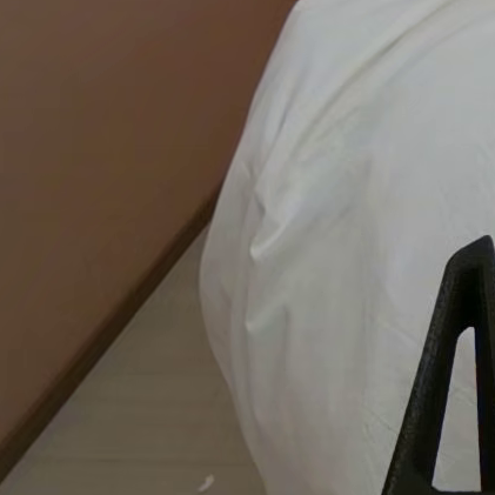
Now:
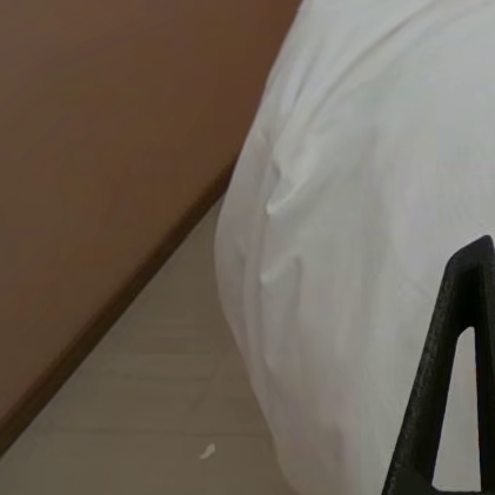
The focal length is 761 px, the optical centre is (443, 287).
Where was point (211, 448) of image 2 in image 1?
[209, 479]
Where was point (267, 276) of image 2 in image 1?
[253, 323]
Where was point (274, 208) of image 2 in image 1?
[258, 251]
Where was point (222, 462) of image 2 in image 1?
[221, 494]
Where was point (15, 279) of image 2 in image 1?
[2, 304]
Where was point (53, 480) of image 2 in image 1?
out of view
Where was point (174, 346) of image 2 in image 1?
[170, 369]
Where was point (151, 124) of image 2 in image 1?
[143, 135]
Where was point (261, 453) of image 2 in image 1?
[261, 484]
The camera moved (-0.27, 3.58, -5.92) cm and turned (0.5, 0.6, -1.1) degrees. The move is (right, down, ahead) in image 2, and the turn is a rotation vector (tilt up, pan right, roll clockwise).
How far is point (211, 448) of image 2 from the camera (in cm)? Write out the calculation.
Same point in image 1: (209, 479)
Lens distortion: small
Corrected for the turn = (209, 479) rotated by (-0.5, -0.6, 1.1) degrees = (196, 482)
Parallax in y = 482 - 448 = 34 px
Pixels from centre = 482 - 287 = 195 px
Depth = (focal length * move down - pixels from centre * move ahead) / parallax = (761 * 3.58 - 195 * (-5.92)) / 34 = (2724.38 - (-1154.4)) / 34 = 3878.78 / 34 = 114.1 cm
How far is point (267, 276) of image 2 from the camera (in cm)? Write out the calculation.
Same point in image 1: (253, 323)
Lens distortion: small
Corrected for the turn = (253, 323) rotated by (-0.5, -0.6, 1.1) degrees = (244, 326)
Parallax in y = 326 - 276 = 50 px
Pixels from centre = 326 - 287 = 39 px
Depth = (focal length * move down - pixels from centre * move ahead) / parallax = (761 * 3.58 - 39 * (-5.92)) / 50 = (2724.38 - (-230.88)) / 50 = 2955.26 / 50 = 59.1 cm
